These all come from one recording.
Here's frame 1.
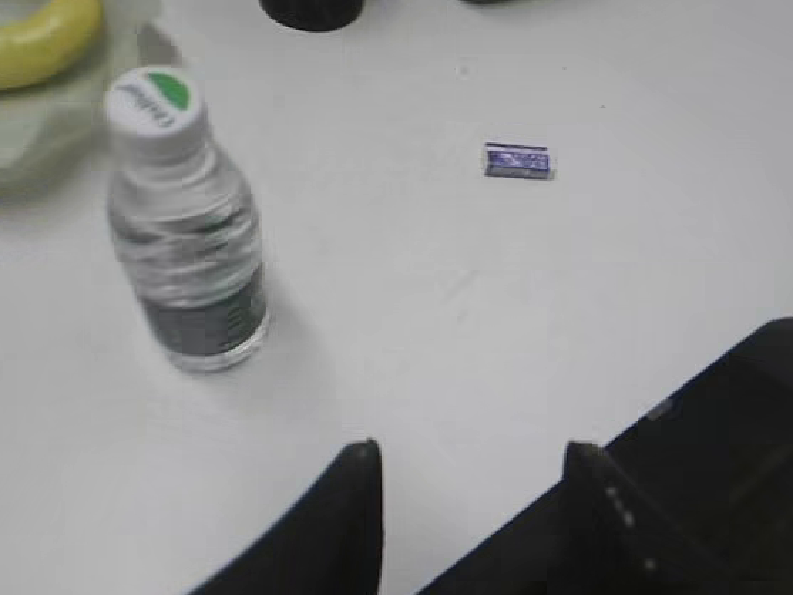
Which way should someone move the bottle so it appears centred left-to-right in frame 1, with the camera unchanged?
right

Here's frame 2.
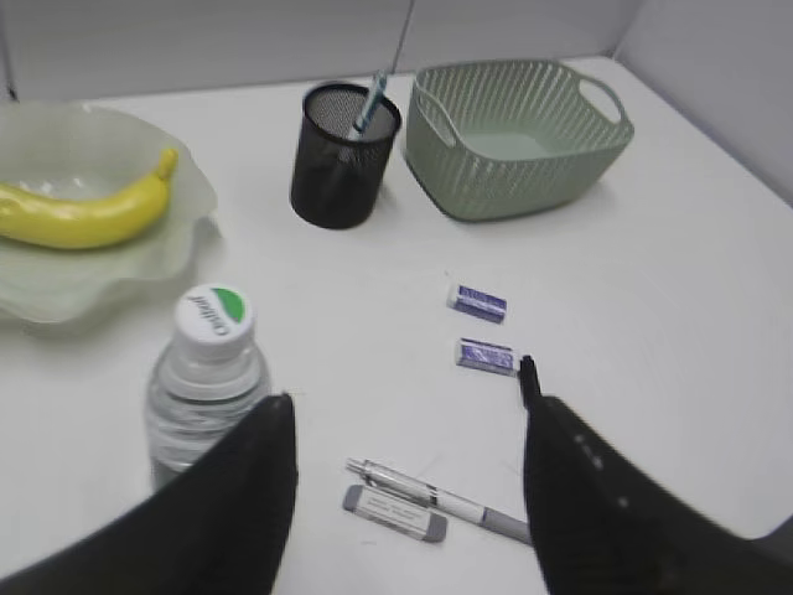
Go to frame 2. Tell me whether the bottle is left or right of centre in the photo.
left

